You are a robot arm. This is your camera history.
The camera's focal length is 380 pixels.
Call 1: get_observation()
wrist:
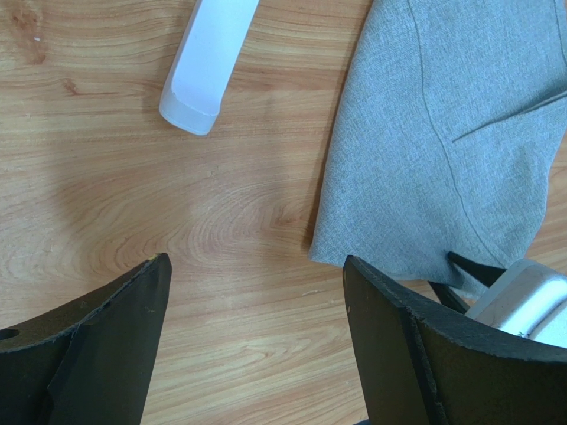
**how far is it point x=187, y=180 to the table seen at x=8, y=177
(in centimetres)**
9.2 cm.

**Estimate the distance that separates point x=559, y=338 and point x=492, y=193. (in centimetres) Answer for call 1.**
18.2 cm.

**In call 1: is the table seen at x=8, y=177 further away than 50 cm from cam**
No.

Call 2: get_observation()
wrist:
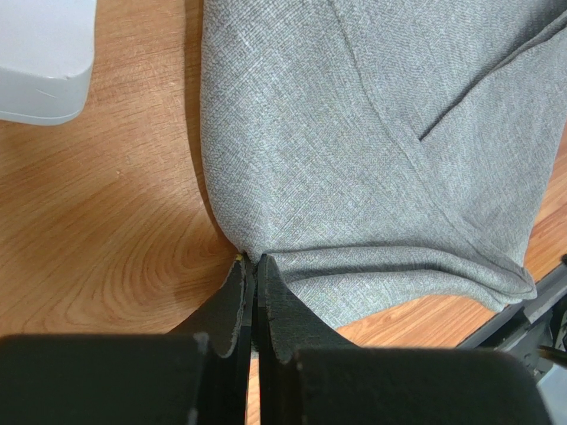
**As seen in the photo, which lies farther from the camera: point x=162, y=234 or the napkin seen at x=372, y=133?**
The napkin seen at x=372, y=133.

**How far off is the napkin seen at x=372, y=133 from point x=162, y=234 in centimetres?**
9.8 cm.

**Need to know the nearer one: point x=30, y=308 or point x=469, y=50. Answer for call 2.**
Point x=30, y=308.

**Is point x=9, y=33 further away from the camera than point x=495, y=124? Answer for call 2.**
No.

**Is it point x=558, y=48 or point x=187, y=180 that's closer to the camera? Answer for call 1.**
Point x=187, y=180.

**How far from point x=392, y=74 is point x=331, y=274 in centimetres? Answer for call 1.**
15.3 cm.

